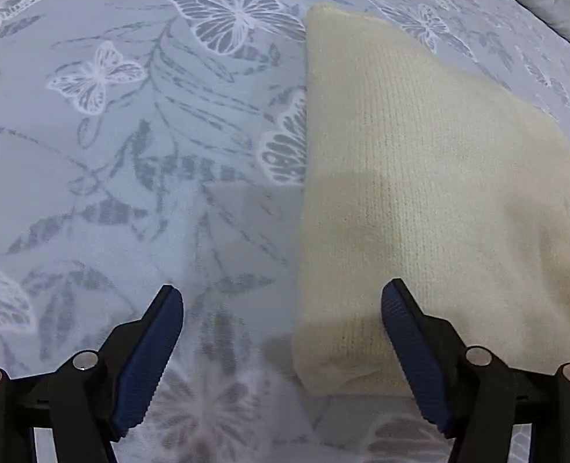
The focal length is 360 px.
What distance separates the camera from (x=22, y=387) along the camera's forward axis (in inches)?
2.62

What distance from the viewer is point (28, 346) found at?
5.20 inches

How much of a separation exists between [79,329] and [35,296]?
29 millimetres

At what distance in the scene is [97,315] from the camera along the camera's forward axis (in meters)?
0.15

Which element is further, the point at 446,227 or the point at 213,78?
the point at 213,78

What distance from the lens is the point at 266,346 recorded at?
16.6cm

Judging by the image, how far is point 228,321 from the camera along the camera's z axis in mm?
167

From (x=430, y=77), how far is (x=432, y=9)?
373 millimetres

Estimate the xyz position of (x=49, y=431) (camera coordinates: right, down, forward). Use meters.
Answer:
(-0.105, 0.094, 0.118)

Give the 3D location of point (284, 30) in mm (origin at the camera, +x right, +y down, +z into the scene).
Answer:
(0, -179, 288)

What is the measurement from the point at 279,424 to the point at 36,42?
31.5 centimetres

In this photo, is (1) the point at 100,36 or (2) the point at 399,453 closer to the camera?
(2) the point at 399,453

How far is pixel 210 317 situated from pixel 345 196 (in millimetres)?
84

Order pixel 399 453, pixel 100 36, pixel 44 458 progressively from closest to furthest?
1. pixel 44 458
2. pixel 399 453
3. pixel 100 36

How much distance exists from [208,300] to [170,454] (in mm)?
77

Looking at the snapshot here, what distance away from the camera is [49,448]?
0.12m

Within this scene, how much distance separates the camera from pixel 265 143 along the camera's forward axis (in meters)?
0.22

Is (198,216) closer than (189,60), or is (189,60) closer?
(198,216)

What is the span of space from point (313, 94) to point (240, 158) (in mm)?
58

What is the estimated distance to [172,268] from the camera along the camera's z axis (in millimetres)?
170

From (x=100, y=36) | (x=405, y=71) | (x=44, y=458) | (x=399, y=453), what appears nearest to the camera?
(x=44, y=458)

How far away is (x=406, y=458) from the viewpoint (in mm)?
155

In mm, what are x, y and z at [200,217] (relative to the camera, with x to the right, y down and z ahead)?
(-44, -7, 186)
